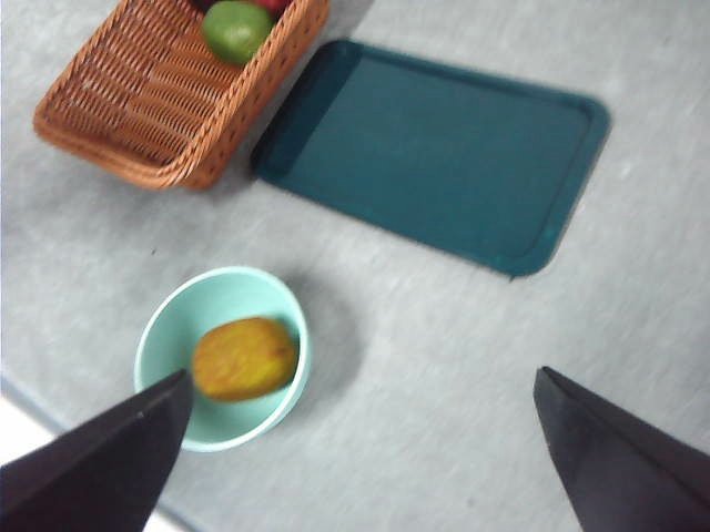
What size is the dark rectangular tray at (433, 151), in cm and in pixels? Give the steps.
Real size ≈ 27.2 cm
Edge pixels: (292, 89), (579, 198)
Size in the image = √((579 - 292)² + (198 - 89)²) = 307 px
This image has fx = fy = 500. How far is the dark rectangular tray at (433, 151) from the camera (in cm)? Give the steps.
Distance = focal length · real size / size in the image = 500 · 27.2 / 307 = 44.3 cm
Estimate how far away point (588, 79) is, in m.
0.404
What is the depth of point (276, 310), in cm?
38.2
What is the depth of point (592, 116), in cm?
38.3
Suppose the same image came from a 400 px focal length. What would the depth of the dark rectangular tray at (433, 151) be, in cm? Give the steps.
Distance = focal length · real size / size in the image = 400 · 27.2 / 307 = 35.4 cm
